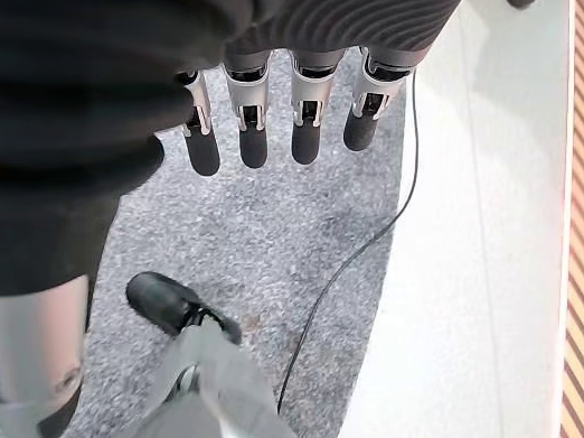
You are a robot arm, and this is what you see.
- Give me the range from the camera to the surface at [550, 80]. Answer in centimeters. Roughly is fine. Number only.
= 98
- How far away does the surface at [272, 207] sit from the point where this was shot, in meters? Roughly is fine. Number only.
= 0.64
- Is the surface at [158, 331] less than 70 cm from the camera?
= Yes.
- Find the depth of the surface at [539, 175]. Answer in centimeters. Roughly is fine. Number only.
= 86
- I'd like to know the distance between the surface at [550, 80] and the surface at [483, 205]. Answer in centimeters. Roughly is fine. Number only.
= 46
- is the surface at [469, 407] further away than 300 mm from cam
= Yes.
